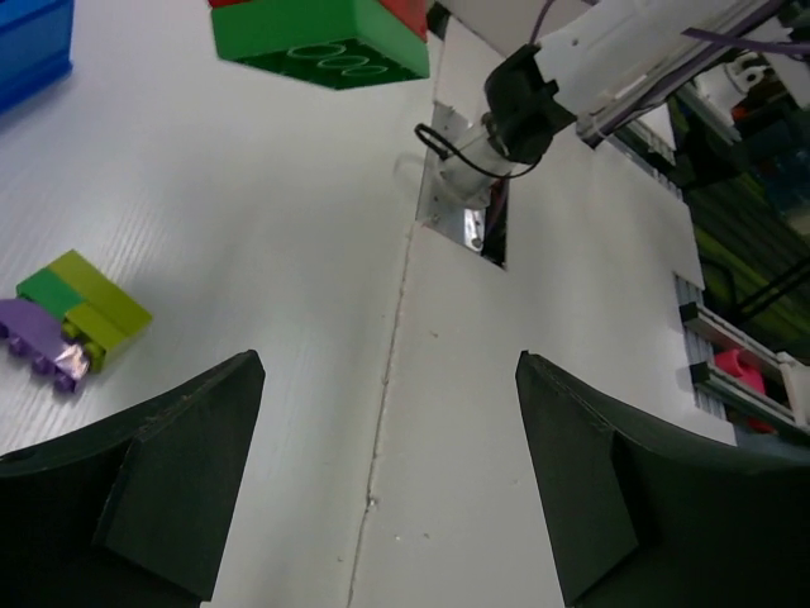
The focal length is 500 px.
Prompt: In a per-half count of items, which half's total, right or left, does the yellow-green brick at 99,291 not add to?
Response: right

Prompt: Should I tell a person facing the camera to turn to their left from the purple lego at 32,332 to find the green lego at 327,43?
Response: yes

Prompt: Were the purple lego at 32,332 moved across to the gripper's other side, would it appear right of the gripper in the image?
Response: yes

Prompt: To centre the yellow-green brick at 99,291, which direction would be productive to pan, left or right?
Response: left

